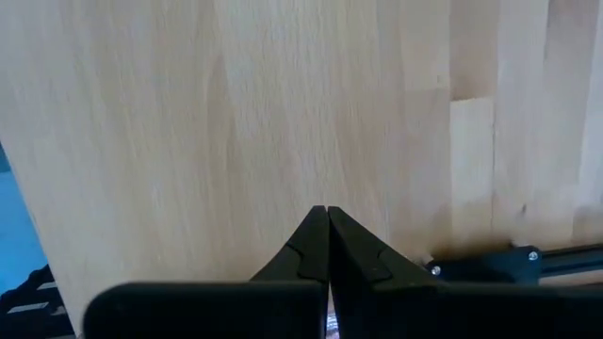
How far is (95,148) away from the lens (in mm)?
157

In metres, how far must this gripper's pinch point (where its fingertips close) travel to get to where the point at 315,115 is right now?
0.067

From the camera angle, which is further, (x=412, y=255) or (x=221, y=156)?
(x=412, y=255)

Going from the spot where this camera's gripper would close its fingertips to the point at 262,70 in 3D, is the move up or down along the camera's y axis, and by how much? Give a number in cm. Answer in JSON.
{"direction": "up", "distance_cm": 6.7}

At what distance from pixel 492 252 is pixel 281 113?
30.6 centimetres

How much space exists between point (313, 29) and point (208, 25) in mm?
50

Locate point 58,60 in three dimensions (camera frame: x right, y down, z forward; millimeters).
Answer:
(-116, -52, 146)

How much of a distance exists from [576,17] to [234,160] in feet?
1.146

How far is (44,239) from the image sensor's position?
0.169 m

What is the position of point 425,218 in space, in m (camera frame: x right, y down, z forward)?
(0.139, 0.056, 0.338)

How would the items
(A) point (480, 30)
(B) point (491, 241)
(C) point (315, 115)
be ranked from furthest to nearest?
(B) point (491, 241)
(A) point (480, 30)
(C) point (315, 115)

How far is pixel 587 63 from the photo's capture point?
29.9 cm

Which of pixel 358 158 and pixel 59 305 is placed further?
pixel 59 305

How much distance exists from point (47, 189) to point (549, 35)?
0.419 meters

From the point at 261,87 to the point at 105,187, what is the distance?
0.329ft

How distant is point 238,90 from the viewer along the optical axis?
0.153 m

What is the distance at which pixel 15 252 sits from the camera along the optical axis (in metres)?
0.432

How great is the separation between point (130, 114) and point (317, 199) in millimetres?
107

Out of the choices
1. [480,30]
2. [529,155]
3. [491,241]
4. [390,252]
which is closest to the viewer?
[390,252]

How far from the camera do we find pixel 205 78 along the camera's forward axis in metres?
0.151

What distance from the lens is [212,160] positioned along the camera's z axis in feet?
0.531

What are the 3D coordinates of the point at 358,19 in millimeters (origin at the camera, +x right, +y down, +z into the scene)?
(28, -72, 146)

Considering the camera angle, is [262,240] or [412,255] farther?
[412,255]

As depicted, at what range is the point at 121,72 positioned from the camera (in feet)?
0.486

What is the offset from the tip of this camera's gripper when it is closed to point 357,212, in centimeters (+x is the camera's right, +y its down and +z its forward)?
(2.2, 0.7, 6.4)

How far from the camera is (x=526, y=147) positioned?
0.320 m

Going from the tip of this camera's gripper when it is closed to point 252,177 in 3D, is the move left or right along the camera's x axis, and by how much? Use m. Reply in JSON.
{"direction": "left", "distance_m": 0.036}
